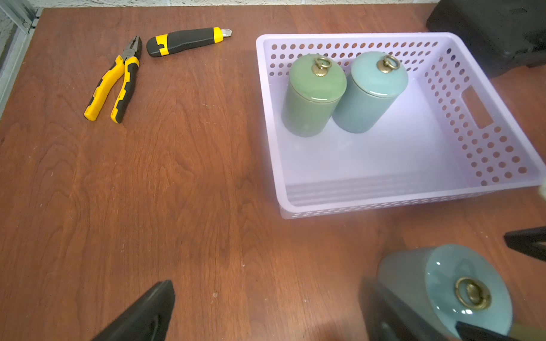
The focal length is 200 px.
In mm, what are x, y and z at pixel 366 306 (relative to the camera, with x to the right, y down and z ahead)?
(41, 56, 89)

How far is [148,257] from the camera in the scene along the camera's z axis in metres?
0.25

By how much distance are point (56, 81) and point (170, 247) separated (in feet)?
1.14

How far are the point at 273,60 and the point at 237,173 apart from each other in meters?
0.19

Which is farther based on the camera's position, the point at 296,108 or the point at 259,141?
the point at 259,141

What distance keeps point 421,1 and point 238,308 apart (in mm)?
792

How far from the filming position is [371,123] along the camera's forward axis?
1.076 ft

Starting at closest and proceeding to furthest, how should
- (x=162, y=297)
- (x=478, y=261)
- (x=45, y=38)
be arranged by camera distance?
1. (x=162, y=297)
2. (x=478, y=261)
3. (x=45, y=38)

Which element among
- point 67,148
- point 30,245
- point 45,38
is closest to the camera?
point 30,245

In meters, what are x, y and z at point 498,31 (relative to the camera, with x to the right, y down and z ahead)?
(0.421, -0.244, 0.389)

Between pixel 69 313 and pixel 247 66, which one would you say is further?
pixel 247 66

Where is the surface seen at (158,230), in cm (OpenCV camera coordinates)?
(-15.1, 7.5, 26.2)

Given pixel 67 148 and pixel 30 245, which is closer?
pixel 30 245

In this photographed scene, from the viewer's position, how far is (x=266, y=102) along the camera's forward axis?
255 mm

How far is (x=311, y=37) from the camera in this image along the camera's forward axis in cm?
31.6

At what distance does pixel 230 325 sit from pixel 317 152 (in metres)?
0.25

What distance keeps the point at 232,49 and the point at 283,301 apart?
42.0 centimetres

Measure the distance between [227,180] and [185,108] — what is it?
0.14 metres

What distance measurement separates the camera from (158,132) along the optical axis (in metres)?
0.32

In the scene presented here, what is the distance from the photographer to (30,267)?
23.3 centimetres

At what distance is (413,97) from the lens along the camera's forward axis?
390 millimetres

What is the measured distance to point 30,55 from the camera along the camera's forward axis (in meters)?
0.35

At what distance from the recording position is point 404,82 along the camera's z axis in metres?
0.28
